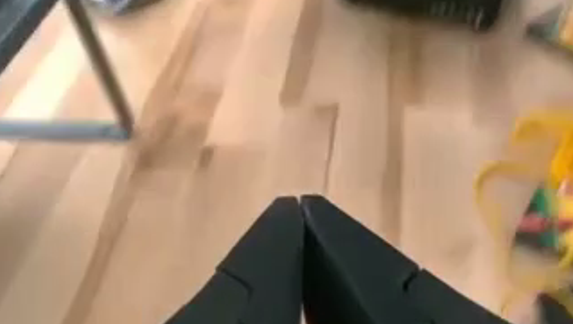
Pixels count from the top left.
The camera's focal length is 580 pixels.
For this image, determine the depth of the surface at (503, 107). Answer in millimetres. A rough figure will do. About 384mm
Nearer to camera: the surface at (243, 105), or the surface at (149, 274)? The surface at (149, 274)
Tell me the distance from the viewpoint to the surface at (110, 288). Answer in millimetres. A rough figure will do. About 328mm
